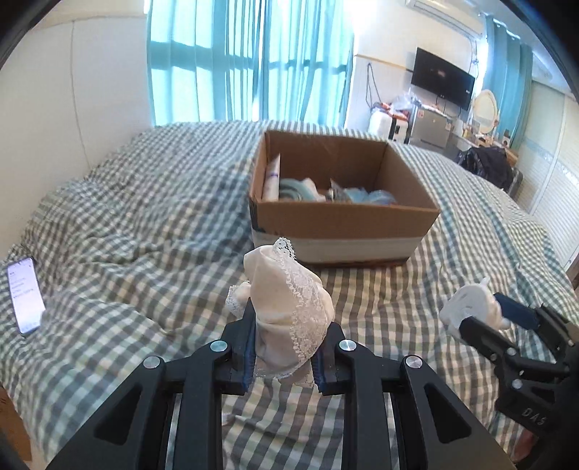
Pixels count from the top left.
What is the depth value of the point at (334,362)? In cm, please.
Estimated at 7 cm.

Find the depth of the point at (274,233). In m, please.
About 0.22 m.

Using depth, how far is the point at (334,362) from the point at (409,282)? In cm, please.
About 25 cm apart.

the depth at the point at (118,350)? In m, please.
Depth: 0.14 m.

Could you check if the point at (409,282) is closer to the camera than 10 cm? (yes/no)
no

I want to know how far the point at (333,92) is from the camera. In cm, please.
It's roughly 180 cm from the lens.

